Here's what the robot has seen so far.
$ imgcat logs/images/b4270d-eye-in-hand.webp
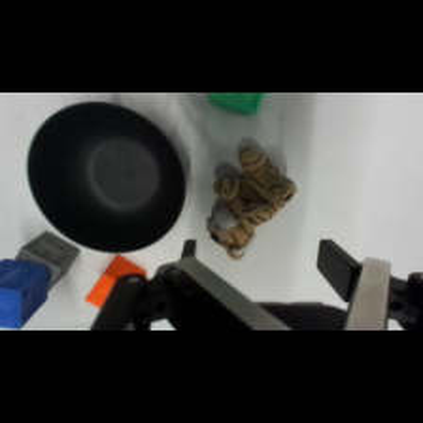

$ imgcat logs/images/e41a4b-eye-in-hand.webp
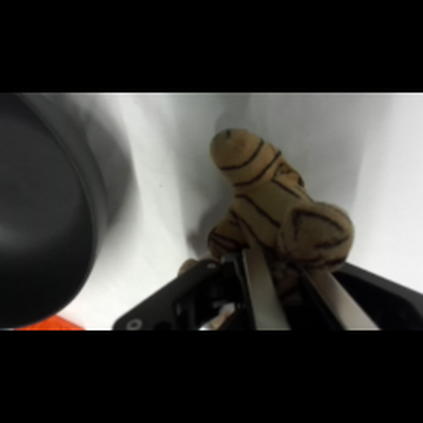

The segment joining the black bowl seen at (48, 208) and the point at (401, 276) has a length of 11.6 inches.
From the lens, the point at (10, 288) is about 6.8 inches away.
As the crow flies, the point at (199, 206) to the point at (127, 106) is 3.3 inches.
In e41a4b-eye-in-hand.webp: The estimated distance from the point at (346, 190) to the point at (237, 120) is 3.7 inches.
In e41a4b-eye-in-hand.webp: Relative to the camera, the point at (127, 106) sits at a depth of 6.0 inches.
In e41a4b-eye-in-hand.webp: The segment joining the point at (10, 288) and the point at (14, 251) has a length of 1.2 inches.
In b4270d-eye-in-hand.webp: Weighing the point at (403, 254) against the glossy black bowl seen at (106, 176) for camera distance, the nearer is the glossy black bowl seen at (106, 176).
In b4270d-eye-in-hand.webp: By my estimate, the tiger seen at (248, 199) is 11.3 inches from the camera.
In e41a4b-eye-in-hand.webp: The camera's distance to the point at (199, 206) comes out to 6.9 inches.
